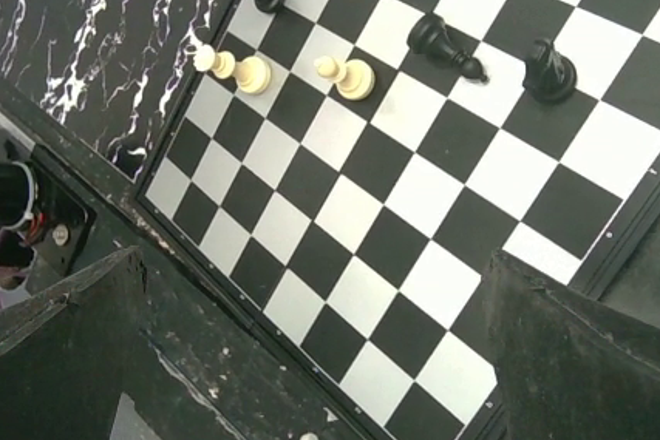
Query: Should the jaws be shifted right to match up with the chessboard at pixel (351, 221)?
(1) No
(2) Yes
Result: (2) Yes
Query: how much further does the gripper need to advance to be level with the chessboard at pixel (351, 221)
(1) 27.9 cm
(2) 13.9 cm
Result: (2) 13.9 cm
